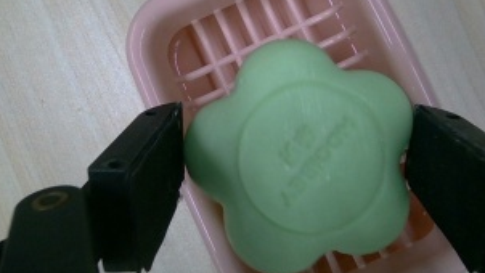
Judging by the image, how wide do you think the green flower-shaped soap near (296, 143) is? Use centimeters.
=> Roughly 5.5 centimeters.
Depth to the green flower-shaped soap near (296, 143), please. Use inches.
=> Roughly 3.6 inches.
